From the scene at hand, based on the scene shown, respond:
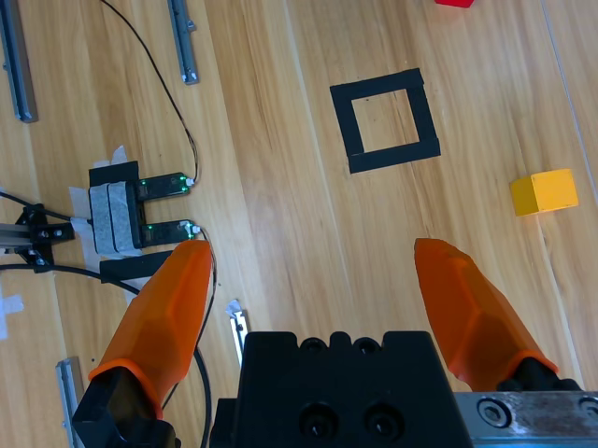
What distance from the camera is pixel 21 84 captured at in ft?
1.33

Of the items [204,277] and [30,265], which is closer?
[204,277]

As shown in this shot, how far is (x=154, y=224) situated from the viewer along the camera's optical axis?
39.0cm

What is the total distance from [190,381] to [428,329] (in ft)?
0.85

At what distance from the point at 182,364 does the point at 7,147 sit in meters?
0.44

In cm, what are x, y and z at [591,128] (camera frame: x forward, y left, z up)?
(39.9, -32.3, 11.4)

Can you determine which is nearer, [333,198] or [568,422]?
[568,422]

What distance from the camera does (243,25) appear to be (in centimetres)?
41.4

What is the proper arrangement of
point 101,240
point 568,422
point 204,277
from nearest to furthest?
point 568,422
point 204,277
point 101,240

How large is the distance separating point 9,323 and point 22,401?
0.280 feet

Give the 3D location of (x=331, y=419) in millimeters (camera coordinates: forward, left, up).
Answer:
(67, -6, -34)

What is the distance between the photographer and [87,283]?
39.8cm

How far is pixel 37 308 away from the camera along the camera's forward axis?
1.305ft

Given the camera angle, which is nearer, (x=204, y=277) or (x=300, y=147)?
(x=204, y=277)

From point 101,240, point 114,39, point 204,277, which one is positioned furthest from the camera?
point 114,39

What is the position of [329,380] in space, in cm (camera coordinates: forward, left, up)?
(7.1, -0.6, -2.9)

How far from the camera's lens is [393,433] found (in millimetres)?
65

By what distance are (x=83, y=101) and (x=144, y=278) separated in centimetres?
21.4

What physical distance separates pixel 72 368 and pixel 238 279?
7.85 inches

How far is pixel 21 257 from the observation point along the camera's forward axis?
0.40 meters

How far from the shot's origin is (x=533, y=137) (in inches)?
15.73

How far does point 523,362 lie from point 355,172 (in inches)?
12.88

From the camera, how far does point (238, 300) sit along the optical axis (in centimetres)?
39.5
